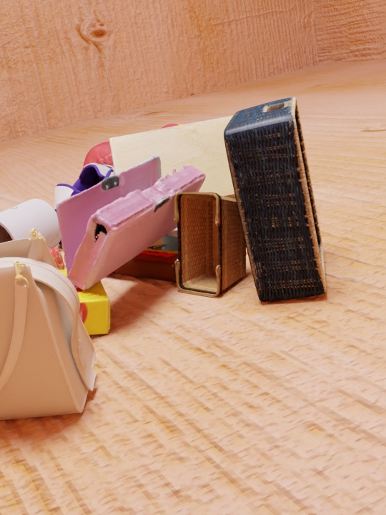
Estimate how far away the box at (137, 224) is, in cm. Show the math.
Edges: (65, 264), (203, 172)
Physical size ≈ 19.0 cm
Apparent size = √((203 - 65)² + (264 - 172)²) = 166 px
Focal length ≈ 660 px
Distance = focal length · physical size / apparent size = 660 · 19.0 / 166 = 75.5 cm
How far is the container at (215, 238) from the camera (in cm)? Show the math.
Edges: (210, 192), (210, 296)
Physical size ≈ 11.8 cm
Apparent size = 296 - 192 = 104 px
Distance = focal length · physical size / apparent size = 660 · 11.8 / 104 = 74.9 cm
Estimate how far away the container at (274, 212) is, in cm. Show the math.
Edges: (257, 105), (292, 299)
Physical size ≈ 21.1 cm
Apparent size = √((292 - 257)² + (299 - 105)²) = 197 px
Distance = focal length · physical size / apparent size = 660 · 21.1 / 197 = 70.7 cm
